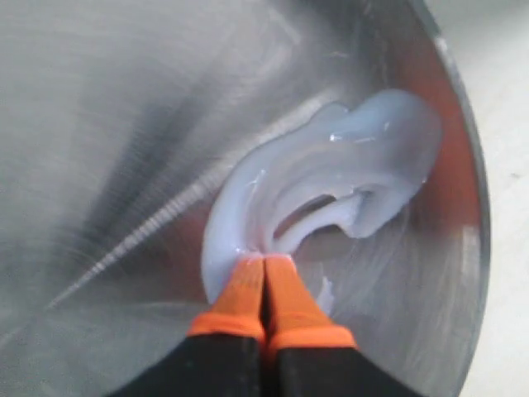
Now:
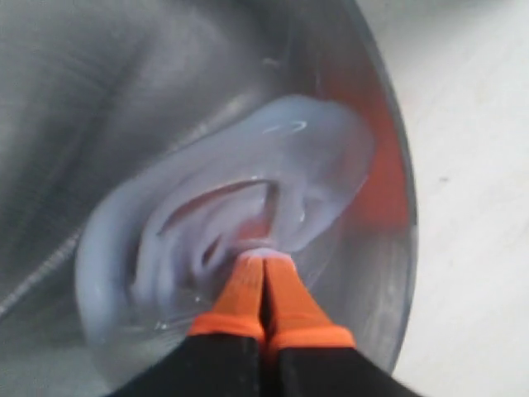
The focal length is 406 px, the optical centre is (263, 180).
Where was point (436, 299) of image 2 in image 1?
[509, 303]
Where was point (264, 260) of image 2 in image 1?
moved
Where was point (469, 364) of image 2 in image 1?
out of view
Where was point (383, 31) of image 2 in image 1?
[450, 28]
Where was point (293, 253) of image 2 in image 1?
[360, 240]
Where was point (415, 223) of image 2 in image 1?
[485, 217]
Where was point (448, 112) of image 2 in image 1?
[516, 107]
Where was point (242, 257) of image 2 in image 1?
moved
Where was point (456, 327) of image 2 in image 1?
out of view
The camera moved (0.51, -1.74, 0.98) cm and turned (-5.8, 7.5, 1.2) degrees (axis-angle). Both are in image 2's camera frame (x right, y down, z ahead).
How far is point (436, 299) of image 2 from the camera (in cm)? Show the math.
Same point in image 1: (509, 303)
Lens distortion: small
With the camera's turn undone = (509, 303) rotated by (5.8, -7.5, -1.2) degrees = (438, 249)
Shift in y = 249 − 299 = -50 px
Pixels from centre = 249 − 180 = 69 px
Depth = (focal length × move down − pixels from centre × move ahead) ÷ shift = (406 × (-1.74) − 69 × 0.98) ÷ (-50) = (-706.44 − 67.62) ÷ (-50) = -774.06 ÷ (-50) = 15.5 cm
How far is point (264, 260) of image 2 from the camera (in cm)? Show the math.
Same point in image 1: it moved, so can't triangulate
Estimated depth ≈ 11.3 cm
